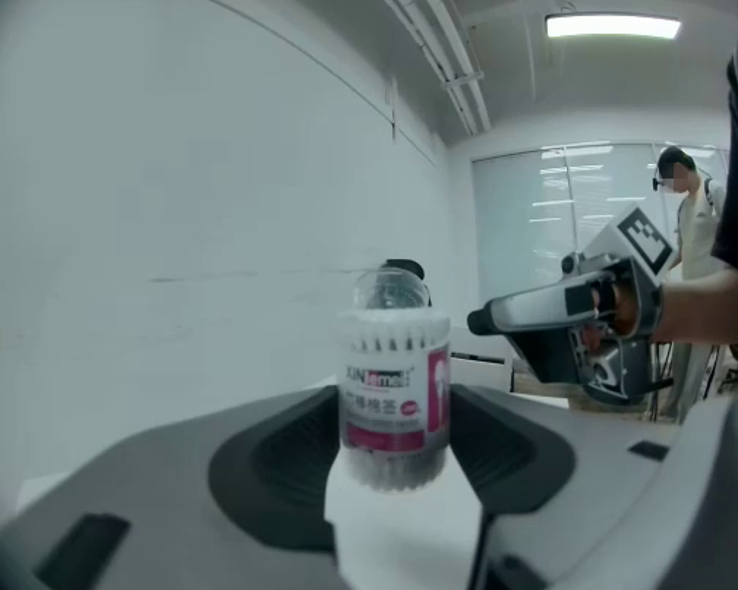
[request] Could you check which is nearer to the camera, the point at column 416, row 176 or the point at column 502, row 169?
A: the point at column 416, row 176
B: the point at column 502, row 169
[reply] A
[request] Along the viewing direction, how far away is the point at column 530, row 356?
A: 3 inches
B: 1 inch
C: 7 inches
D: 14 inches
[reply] C
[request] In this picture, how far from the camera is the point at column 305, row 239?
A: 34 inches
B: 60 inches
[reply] A
